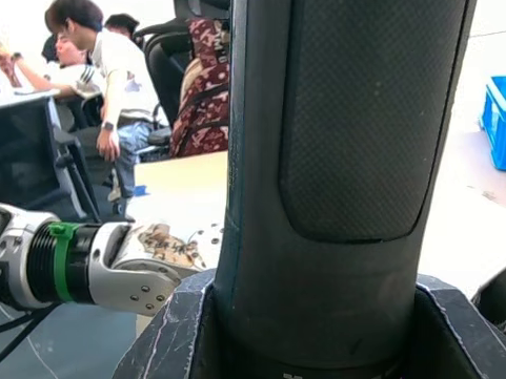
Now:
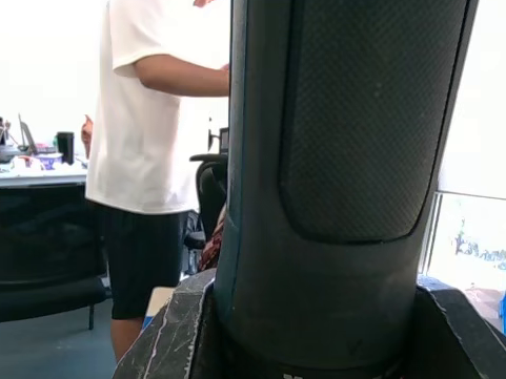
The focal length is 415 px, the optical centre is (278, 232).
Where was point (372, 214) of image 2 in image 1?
on the gripper
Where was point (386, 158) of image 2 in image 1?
on the gripper
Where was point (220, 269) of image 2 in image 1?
on the gripper
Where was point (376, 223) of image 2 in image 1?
on the gripper
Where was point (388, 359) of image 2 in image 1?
on the gripper
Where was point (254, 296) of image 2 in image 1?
on the gripper
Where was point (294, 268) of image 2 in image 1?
on the gripper
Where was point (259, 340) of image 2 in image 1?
on the gripper
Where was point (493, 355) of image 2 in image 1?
on the gripper
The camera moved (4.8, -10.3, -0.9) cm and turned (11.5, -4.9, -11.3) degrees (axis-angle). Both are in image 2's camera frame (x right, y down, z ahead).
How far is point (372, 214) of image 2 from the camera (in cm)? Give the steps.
Same point in image 1: it moves with the camera, so can't triangulate
Estimated depth ≈ 6.3 cm
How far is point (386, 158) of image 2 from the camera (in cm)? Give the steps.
Same point in image 1: it moves with the camera, so can't triangulate
Estimated depth ≈ 6.0 cm
